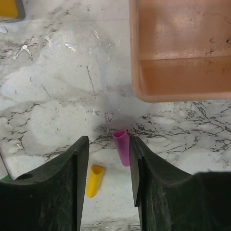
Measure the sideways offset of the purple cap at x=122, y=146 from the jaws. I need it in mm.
Right: 11 mm
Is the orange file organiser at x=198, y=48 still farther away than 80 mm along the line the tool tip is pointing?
Nope
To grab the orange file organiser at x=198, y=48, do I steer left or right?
Right
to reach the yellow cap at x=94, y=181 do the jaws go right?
Nope
